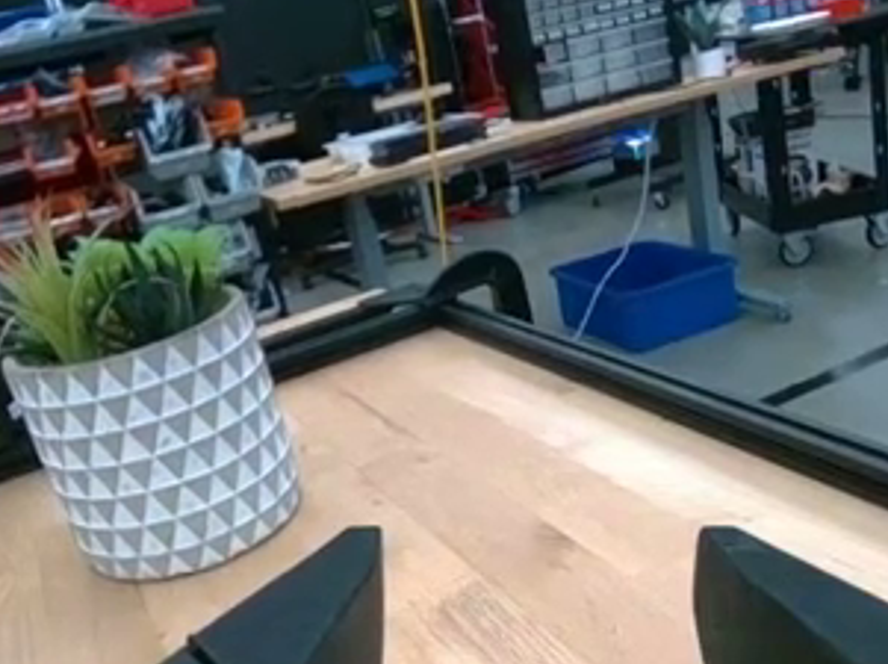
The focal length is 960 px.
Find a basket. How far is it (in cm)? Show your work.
Pixel: (665, 296)
Edges: (561, 318), (732, 272)
Span in the image = sqrt((732 - 561)^2 + (318 - 272)^2) = 177 px
True span: about 53.3 cm
Depth = focal length * true span / span in the image = 960 * 53.3 / 177 = 289.1 cm
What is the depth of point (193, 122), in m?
2.114
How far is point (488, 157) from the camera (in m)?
2.374
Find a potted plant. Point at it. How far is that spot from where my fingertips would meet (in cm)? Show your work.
Where the fingertips would meet: at (536, 560), depth: about 10.9 cm
Potted plant: at (140, 385), depth: about 45.8 cm
Ahead = object depth - fingertip depth = 45.8 - 10.9 = 34.9 cm
Right of the fingertips: about -15.7 cm
Down from the fingertips: about -2.5 cm
Straight-line distance = sqrt(ahead^2 + right^2 + down^2) = sqrt(34.9^2 + (-15.7)^2 + (-2.5)^2) = 38.4 cm
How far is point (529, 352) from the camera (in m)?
0.683
